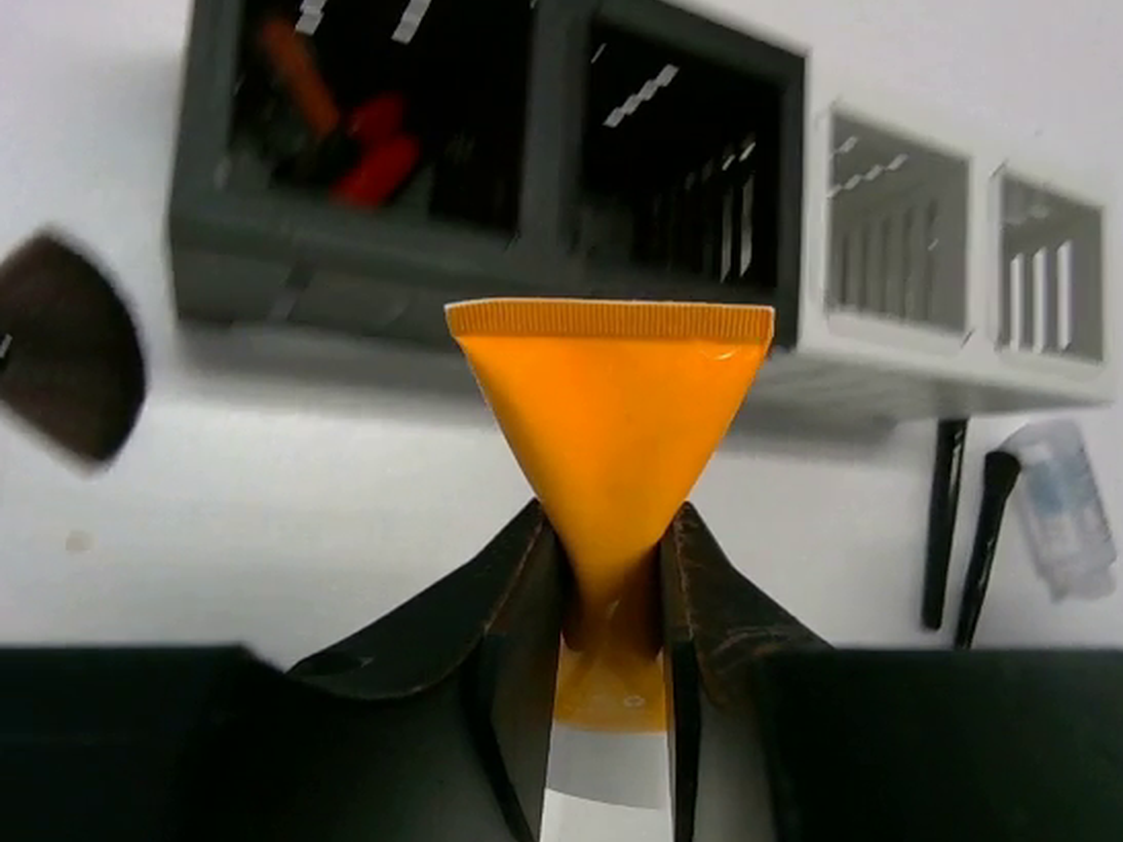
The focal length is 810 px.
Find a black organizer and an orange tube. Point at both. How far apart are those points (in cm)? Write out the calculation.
Black organizer: pixel (577, 140), depth: about 23.4 cm
Orange tube: pixel (612, 397), depth: about 11.2 cm
Offset in the image plane: about 8.0 cm
Depth offset = 23.4 - 11.2 = 12.2 cm
Straight-line distance = sqrt(offset in the image plane^2 + depth offset^2) = sqrt(8.0^2 + 12.2^2) = 14.6 cm
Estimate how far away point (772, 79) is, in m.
0.274
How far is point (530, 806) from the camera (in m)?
0.115
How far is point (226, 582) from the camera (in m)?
0.301
